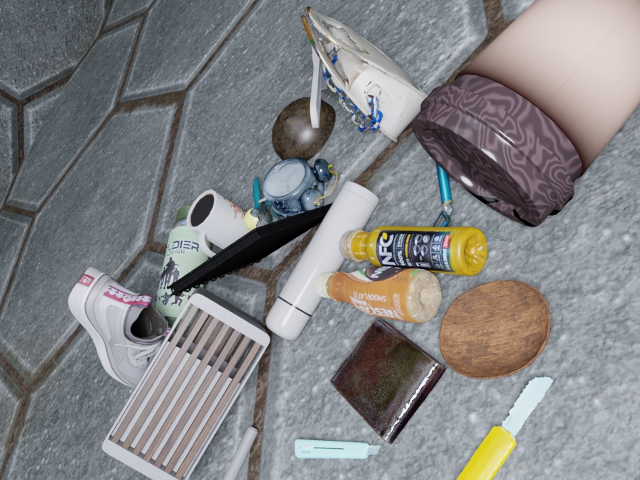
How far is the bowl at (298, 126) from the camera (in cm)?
102.9
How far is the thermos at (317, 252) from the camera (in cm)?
82.8
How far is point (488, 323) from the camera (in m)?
0.594
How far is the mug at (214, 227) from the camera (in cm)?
102.3
